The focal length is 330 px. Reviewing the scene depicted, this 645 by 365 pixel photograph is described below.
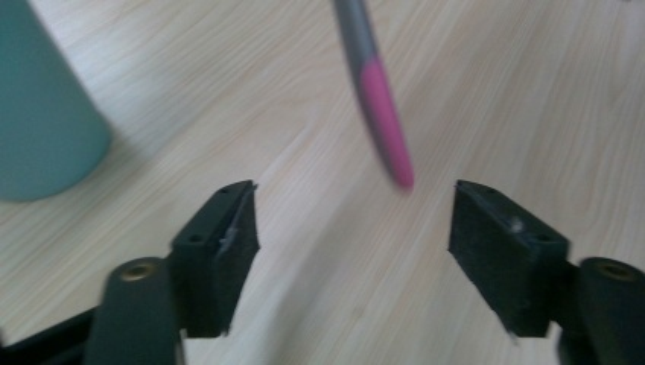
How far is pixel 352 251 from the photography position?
6.46 inches

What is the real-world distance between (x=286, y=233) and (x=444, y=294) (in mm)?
82

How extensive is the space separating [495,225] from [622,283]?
0.025m

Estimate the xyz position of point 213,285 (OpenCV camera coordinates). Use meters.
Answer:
(-0.023, 0.022, 0.070)

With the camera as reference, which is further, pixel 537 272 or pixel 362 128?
pixel 362 128

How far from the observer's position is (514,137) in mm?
208

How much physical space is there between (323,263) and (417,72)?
0.503 ft

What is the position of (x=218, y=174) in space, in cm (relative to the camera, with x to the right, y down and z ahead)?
(-5.8, -0.5, 18.2)

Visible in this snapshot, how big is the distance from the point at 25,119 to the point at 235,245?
11.9 cm

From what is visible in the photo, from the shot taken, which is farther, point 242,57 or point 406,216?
point 242,57

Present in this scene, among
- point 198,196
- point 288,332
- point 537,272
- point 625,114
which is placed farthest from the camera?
point 625,114

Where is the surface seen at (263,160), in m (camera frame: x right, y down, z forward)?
(-0.034, -0.013, 0.189)

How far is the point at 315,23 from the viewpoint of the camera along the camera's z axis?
25.4 cm

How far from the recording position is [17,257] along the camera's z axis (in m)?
0.154

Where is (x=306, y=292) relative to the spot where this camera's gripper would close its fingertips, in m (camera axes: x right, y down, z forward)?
(-0.017, 0.044, 0.039)

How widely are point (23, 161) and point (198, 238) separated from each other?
0.130 m

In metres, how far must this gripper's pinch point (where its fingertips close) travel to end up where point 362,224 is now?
0.061

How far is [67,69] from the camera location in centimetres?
14.9

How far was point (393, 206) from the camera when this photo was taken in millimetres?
178

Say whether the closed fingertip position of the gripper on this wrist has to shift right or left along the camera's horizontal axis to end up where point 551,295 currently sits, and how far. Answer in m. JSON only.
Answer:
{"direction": "right", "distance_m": 0.040}

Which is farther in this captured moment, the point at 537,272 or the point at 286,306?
the point at 286,306

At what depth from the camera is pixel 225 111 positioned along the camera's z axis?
0.673ft

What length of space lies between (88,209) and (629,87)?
360mm

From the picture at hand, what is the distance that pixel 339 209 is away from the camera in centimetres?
17.6

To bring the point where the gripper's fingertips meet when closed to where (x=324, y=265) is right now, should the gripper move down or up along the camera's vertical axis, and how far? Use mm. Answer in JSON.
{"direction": "down", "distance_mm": 33}

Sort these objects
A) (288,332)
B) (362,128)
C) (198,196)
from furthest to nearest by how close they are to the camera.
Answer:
(362,128) > (198,196) > (288,332)

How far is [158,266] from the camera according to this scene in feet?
0.222
